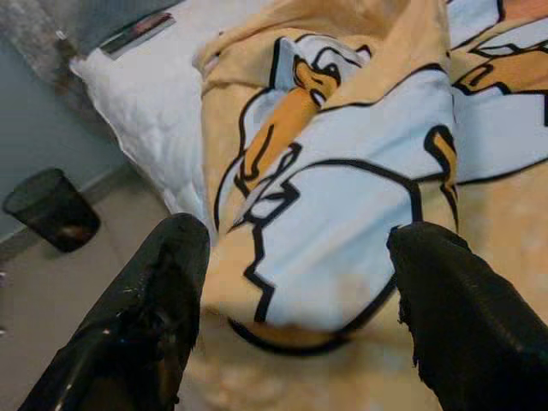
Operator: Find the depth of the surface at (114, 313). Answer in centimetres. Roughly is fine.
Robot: 6
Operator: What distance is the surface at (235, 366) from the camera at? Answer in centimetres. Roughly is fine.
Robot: 20
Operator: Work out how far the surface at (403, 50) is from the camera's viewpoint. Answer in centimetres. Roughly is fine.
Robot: 27
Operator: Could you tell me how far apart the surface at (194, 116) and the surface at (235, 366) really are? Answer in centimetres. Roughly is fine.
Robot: 38
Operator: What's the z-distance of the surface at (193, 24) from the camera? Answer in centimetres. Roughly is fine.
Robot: 85
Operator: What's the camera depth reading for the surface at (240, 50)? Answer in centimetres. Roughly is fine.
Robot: 39
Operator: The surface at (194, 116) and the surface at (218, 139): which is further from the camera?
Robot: surface at (194, 116)
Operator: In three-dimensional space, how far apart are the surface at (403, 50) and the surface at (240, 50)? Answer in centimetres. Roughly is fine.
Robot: 19
